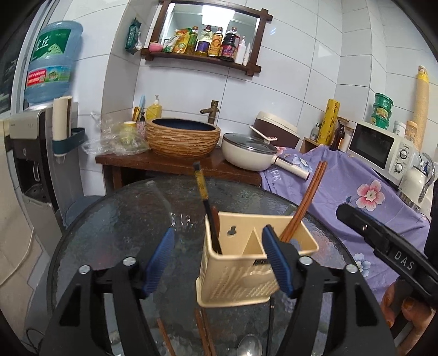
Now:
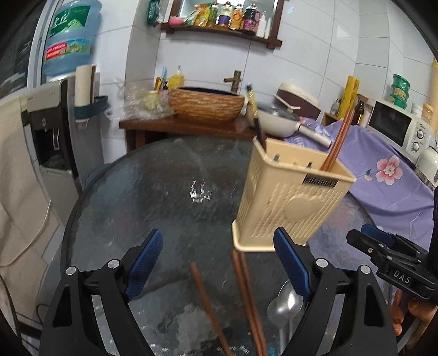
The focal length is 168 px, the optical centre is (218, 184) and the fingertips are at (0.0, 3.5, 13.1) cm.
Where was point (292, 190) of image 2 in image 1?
[242, 269]
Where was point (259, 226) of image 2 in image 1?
[217, 291]
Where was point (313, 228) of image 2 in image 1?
[271, 290]
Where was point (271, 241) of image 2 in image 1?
[232, 299]
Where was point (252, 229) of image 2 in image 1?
[210, 293]
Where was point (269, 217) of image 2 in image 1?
[224, 287]
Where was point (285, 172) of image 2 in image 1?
[231, 261]
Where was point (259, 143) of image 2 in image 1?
[210, 223]
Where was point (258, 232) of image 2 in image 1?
[217, 295]
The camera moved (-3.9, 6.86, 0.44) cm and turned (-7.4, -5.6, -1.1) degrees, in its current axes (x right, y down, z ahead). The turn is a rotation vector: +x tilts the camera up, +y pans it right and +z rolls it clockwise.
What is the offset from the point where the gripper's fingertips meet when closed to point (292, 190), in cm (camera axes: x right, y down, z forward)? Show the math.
In image 1: (242, 269)
Lens distortion: too large to triangulate
Depth by eye ~ 17.2 cm
Right of the camera ~ 8.1 cm
Down from the camera ~ 0.6 cm
Offset = (right, down, depth) - fingertips = (8.1, 0.6, 17.2) - (0.0, 3.5, 13.1) = (8.1, -2.9, 4.1) cm
Would closing now pinch that exact spot? no
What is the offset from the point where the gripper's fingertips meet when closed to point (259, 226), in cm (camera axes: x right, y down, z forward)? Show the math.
In image 1: (217, 291)
Lens distortion: too large to triangulate
Depth by eye ~ 21.1 cm
Right of the camera ~ 5.4 cm
Down from the camera ~ 5.5 cm
Offset = (right, down, depth) - fingertips = (5.4, 5.5, 21.1) - (0.0, 3.5, 13.1) = (5.4, 2.0, 8.0) cm
Would closing now pinch that exact spot? no
